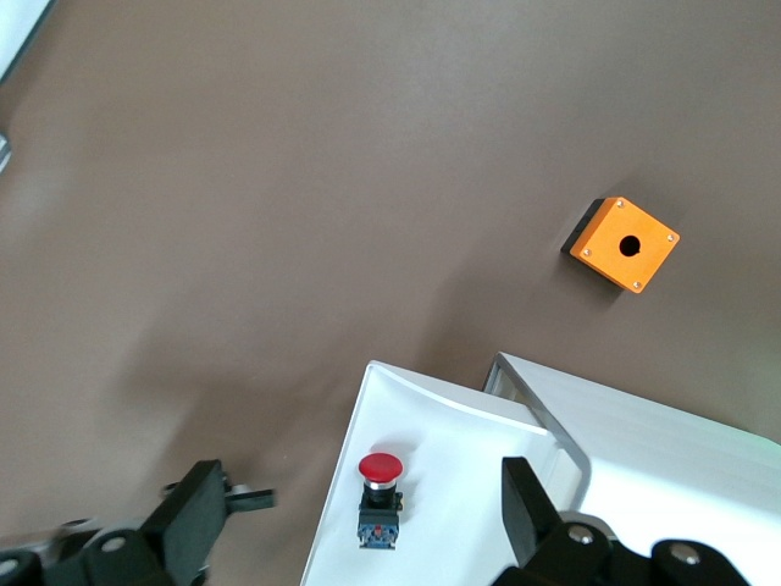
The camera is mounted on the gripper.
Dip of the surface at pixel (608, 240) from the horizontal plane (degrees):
2°
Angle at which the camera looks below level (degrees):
80°
